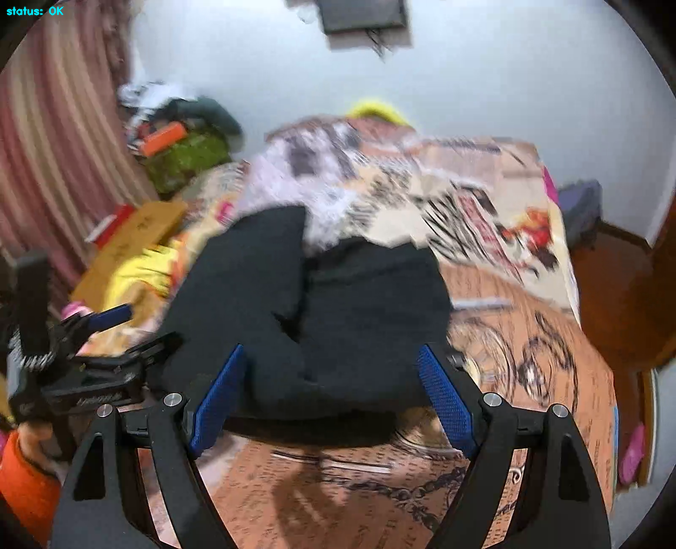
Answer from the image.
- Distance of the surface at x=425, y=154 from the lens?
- 20.4 in.
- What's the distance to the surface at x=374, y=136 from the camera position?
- 22.9 in.
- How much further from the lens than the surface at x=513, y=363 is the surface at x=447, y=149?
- 13.4 in.
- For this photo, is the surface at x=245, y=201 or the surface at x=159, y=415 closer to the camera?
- The surface at x=159, y=415.
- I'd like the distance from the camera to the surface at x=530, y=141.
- 34.9 in.
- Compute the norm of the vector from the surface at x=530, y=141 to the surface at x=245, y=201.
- 53.6 in.
